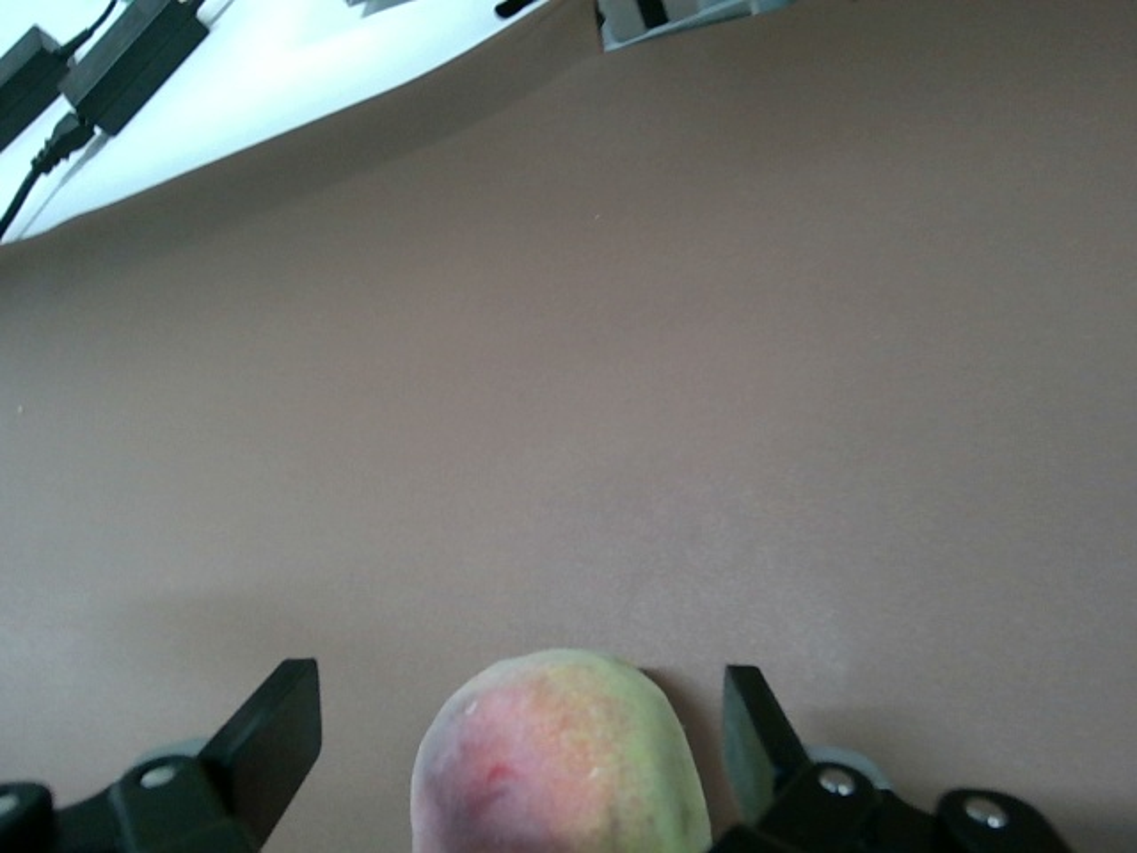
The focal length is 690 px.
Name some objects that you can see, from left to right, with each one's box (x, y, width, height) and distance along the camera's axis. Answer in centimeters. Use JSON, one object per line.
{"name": "black power adapter", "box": [60, 0, 148, 135], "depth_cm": 50.9}
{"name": "peach", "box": [410, 649, 301, 204], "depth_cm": 15.4}

